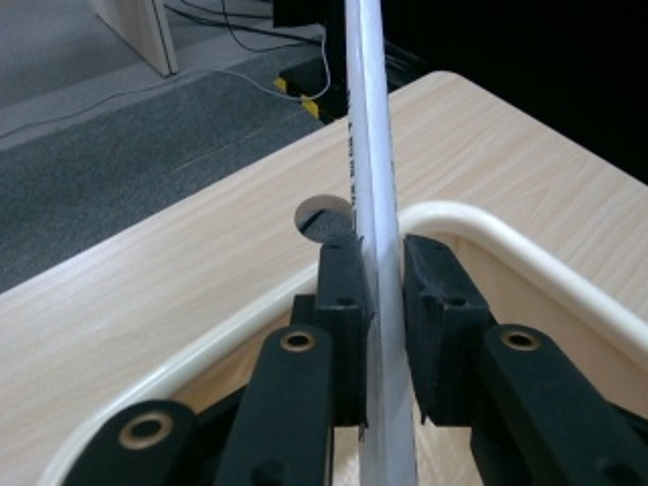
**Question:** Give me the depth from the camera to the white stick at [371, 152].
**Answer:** The camera is separated from the white stick at [371, 152] by 12.0 cm.

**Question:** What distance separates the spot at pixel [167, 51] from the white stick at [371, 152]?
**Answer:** The Euclidean distance from the spot at pixel [167, 51] to the white stick at [371, 152] measures 160.6 cm.

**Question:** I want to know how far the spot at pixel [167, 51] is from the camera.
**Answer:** The camera is separated from the spot at pixel [167, 51] by 150.1 cm.

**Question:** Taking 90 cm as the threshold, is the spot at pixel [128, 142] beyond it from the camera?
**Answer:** yes

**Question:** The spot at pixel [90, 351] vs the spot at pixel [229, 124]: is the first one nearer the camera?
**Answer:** yes

